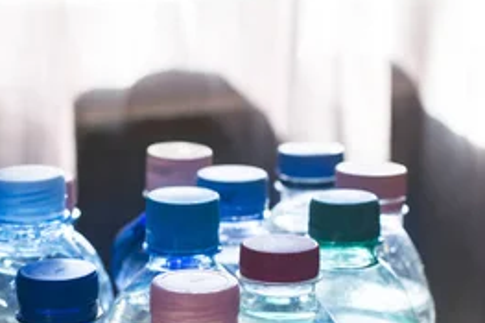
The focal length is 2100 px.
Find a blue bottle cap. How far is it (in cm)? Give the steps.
Position in the image: (58, 292)
Edges: (17, 294), (96, 290)
Size in pixels = sqrt((96 - 17)**2 + (294 - 290)**2) = 79 px
True size ~ 3.0 cm
Depth = focal length * true size / size in pixels = 2100 * 3.0 / 79 = 79.7 cm
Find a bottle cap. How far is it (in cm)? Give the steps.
Position in the image: (194, 307)
Edges: (150, 309), (238, 305)
Size in pixels = sqrt((238 - 150)**2 + (309 - 305)**2) = 88 px
True size ~ 3.1 cm
Depth = focal length * true size / size in pixels = 2100 * 3.1 / 88 = 74.0 cm
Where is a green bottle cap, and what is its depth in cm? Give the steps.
Position in the image: (345, 218)
Edges: (310, 216), (378, 218)
Size in pixels = sqrt((378 - 310)**2 + (218 - 216)**2) = 68 px
True size ~ 2.7 cm
Depth = focal length * true size / size in pixels = 2100 * 2.7 / 68 = 83.4 cm
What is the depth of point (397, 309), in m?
0.91
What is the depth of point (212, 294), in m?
0.73
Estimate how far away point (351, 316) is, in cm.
90.2
